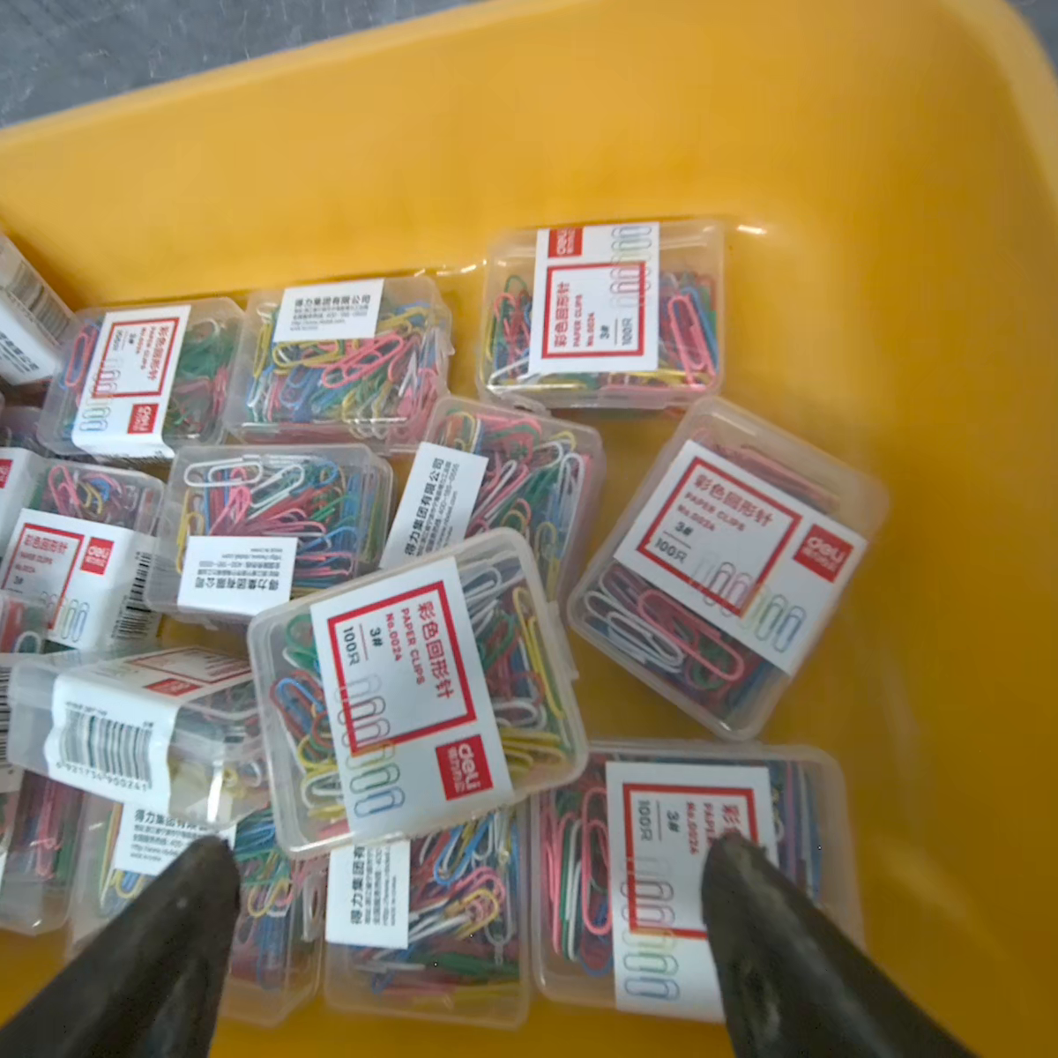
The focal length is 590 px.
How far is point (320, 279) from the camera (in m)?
0.214
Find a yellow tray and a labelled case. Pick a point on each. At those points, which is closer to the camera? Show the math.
Yellow tray: at (1036, 692), depth ~ 11.1 cm
Labelled case: at (707, 604), depth ~ 14.3 cm
Comparison: 11.1 < 14.3
Answer: yellow tray
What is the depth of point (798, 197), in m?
0.166
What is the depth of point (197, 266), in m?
0.211
